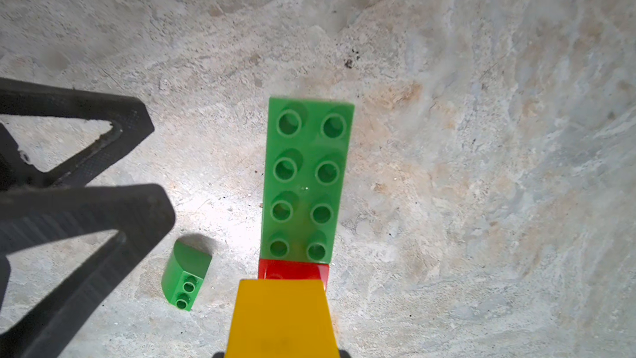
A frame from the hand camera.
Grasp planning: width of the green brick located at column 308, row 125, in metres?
0.030 m
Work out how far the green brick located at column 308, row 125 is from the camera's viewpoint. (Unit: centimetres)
Approximately 10.8 cm.
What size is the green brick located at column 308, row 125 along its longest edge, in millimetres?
around 61 mm
